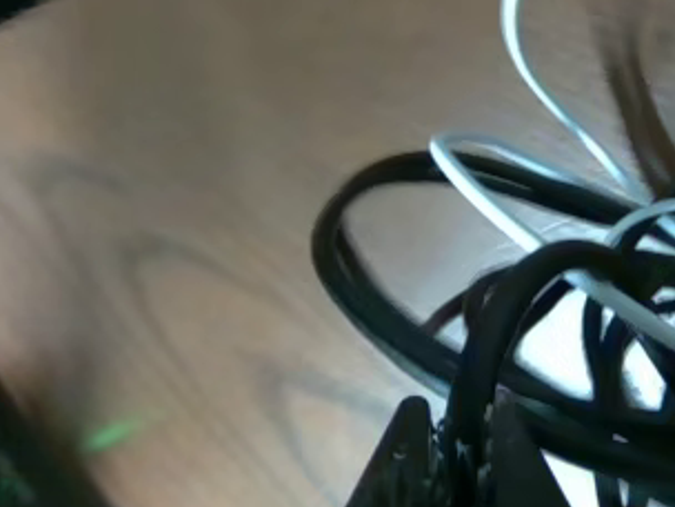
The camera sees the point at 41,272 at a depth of four hundred fifty-eight millimetres.
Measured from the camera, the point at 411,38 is two hundred fifty-four millimetres away.
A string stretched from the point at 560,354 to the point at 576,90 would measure eighty-five millimetres.
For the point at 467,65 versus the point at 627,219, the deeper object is the point at 467,65.
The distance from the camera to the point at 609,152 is two hundred fourteen millimetres.
